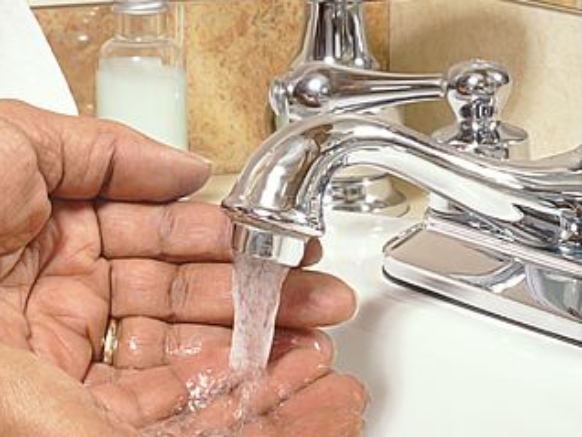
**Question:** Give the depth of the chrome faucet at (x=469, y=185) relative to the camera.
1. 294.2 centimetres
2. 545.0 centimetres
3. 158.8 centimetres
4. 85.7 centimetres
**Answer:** 4

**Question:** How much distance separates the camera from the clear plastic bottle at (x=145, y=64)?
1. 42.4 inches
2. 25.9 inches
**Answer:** 1

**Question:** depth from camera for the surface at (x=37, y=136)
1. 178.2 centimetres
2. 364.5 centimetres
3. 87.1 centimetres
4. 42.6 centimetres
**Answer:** 3

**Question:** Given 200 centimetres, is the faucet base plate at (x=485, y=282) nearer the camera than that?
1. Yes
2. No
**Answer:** 1

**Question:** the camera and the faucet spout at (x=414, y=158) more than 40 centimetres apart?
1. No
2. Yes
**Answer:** 2

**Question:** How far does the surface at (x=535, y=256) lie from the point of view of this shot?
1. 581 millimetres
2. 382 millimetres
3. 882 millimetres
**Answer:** 3

